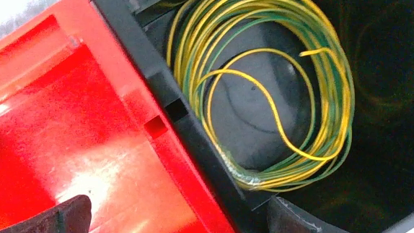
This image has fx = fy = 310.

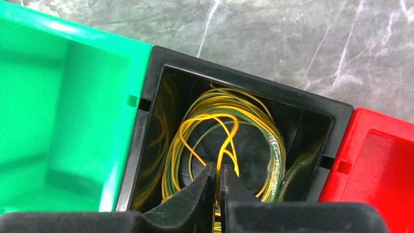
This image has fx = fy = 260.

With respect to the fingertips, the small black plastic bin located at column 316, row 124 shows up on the right side of the frame.
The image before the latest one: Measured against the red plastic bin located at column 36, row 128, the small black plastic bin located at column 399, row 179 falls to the right in the image.
